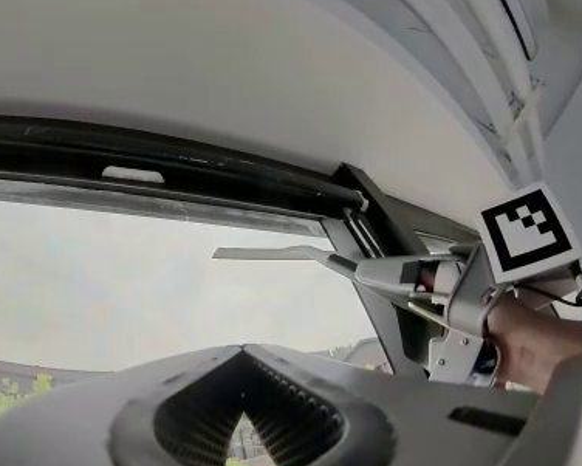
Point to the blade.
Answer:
(271, 254)

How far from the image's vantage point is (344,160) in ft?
1.80

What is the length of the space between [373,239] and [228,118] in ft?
1.12

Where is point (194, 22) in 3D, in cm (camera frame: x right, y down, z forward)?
(-12.2, -30.5, 24.6)

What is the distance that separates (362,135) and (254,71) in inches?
11.10

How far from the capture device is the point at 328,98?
0.41 m

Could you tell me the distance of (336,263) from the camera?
0.948 feet

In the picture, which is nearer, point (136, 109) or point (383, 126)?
point (136, 109)

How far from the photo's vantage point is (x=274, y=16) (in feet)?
0.91

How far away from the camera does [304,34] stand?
312 millimetres

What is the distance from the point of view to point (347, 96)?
1.391 feet

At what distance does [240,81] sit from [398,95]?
334mm

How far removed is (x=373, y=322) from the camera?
39.9 cm

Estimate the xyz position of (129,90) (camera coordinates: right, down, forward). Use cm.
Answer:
(-24.5, -23.1, 27.7)

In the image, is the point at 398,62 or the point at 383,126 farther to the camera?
the point at 383,126

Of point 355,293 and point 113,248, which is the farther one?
point 355,293

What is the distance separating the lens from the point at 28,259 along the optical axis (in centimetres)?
18.6

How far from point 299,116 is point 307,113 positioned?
16 millimetres
